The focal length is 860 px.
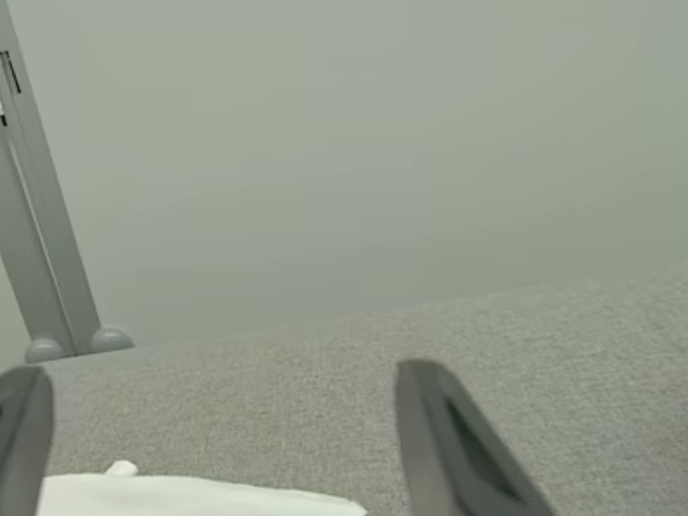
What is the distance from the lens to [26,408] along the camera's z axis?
9.3 centimetres

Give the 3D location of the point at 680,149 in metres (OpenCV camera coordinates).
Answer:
(0.262, -0.085, 0.745)

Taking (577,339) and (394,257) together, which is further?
(394,257)

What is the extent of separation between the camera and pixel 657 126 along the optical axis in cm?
73.7

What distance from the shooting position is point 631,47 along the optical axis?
711 millimetres

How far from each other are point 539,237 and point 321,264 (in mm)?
183

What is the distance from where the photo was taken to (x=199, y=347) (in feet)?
1.52

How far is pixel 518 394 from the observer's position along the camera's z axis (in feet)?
1.22

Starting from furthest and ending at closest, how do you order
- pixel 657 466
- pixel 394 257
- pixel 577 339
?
pixel 394 257 → pixel 577 339 → pixel 657 466

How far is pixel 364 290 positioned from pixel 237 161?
0.530 ft

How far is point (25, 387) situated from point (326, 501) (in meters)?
0.20

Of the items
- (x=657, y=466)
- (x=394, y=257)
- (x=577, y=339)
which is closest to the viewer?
(x=657, y=466)

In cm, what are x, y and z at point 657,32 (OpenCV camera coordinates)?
(23.2, -16.9, 70.9)

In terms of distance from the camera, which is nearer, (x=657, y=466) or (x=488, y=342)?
(x=657, y=466)

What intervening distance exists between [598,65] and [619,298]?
31.6 cm

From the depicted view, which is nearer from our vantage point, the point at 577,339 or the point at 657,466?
the point at 657,466

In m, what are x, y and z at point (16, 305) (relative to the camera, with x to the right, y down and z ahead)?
(-0.305, 0.044, 0.766)

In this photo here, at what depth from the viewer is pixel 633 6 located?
0.70 meters

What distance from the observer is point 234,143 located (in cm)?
71.9

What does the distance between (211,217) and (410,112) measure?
0.607 ft

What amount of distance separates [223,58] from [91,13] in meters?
0.11

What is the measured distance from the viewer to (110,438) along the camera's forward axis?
0.37 m

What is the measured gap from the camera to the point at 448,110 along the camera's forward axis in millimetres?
721
